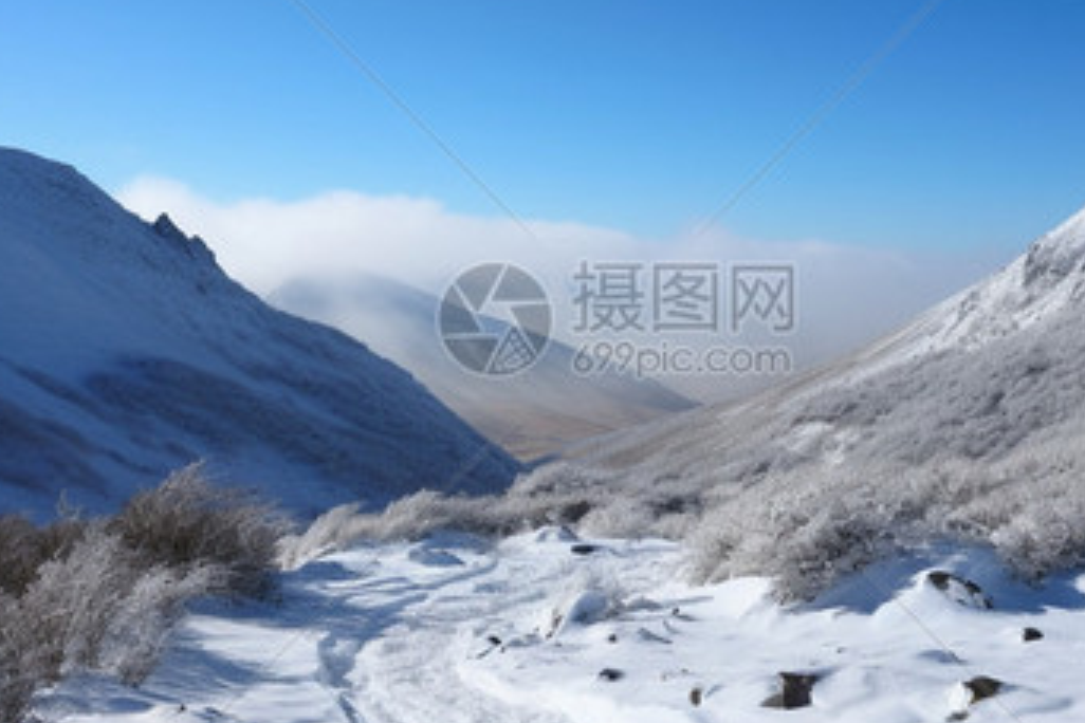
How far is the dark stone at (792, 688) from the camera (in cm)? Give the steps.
Endpoints: (763, 706), (821, 674)
Real size ≈ 35.6 cm
Apparent size = sqrt((821 - 763)^2 + (706 - 674)^2) = 66 px
Focal length ≈ 880 px
Distance from the camera = focal length * real size / apparent size = 880 * 35.6 / 66 = 474.7 cm
